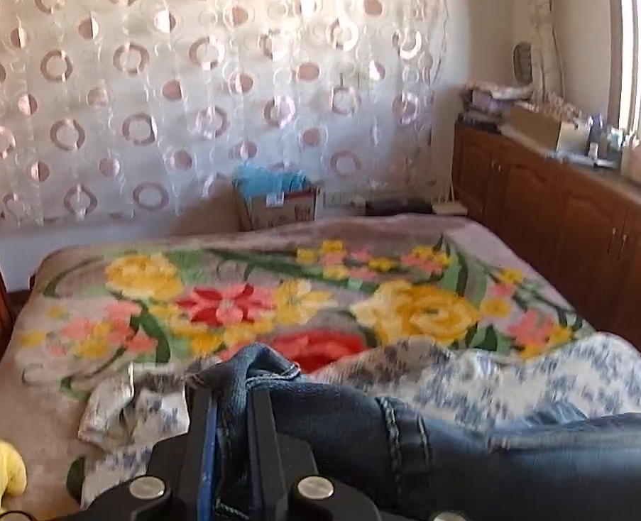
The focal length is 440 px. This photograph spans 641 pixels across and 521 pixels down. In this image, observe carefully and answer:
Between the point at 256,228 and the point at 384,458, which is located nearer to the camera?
the point at 384,458

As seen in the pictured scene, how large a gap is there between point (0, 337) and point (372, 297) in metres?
0.986

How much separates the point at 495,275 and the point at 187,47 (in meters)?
1.472

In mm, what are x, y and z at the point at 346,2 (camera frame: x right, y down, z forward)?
(172, -1169, 1745)

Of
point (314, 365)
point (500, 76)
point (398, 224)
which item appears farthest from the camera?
point (500, 76)

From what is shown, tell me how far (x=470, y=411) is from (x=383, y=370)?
0.382m

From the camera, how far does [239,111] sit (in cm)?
184.6

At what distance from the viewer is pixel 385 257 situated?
130.3cm

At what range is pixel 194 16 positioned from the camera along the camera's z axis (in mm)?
1587

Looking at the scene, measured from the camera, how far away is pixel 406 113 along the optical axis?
2.043 meters

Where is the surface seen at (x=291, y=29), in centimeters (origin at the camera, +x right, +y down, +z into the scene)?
(-8.6, -102.3, 174.5)

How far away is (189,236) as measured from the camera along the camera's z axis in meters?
1.997

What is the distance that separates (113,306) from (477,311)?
910 millimetres

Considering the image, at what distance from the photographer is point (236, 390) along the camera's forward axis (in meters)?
0.110

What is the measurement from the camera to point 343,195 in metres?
2.153

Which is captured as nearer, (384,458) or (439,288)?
(384,458)

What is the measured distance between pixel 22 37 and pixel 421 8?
5.969 feet

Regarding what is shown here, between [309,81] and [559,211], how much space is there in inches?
48.30

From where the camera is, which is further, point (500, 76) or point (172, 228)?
point (500, 76)

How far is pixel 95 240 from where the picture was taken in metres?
1.857

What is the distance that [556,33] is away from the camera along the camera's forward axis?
1.729 meters

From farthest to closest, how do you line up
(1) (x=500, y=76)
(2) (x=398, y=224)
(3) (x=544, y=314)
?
(1) (x=500, y=76), (2) (x=398, y=224), (3) (x=544, y=314)

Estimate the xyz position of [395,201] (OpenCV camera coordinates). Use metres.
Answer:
(0.388, -0.304, 2.219)
